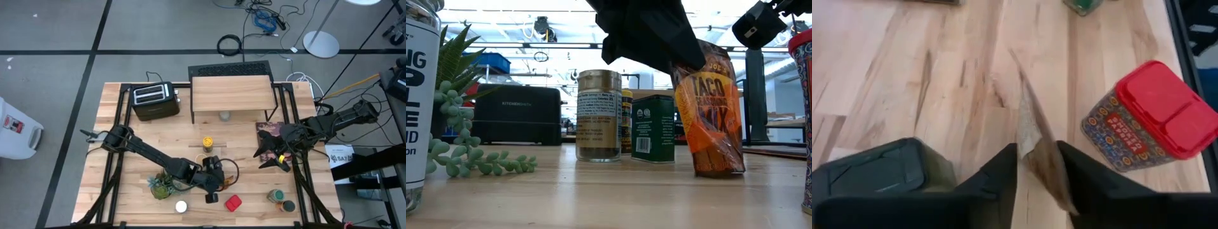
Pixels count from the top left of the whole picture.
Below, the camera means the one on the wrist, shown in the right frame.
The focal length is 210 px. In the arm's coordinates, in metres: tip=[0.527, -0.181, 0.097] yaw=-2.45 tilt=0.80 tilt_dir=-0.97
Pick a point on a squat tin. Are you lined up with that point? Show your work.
Squat tin: at (1149, 118)
Going straight down, the gripper lands at: (1019, 179)
Offset right in the image ≈ 0.077 m
Offset up in the image ≈ 0.026 m
Image right, in the arm's axes = (cos(yaw), sin(yaw)) = (cos(-2.45), sin(-2.45)) = (-0.770, -0.638)
Image up, in the arm's axes = (-sin(yaw), cos(yaw)) = (0.638, -0.770)
Move = offset right × image right + offset up × image up = 0.077 × (-0.770, -0.638) + 0.026 × (0.638, -0.770) = (-0.043, -0.069) m
Goal = tip + move = (0.527, -0.181) + (-0.043, -0.069) = (0.484, -0.250) m
Distance to move = √((-0.043)² + (-0.069)²) = 0.081 m
Lined up (within 0.02 m)? 0.081 ≥ 0.02, so no
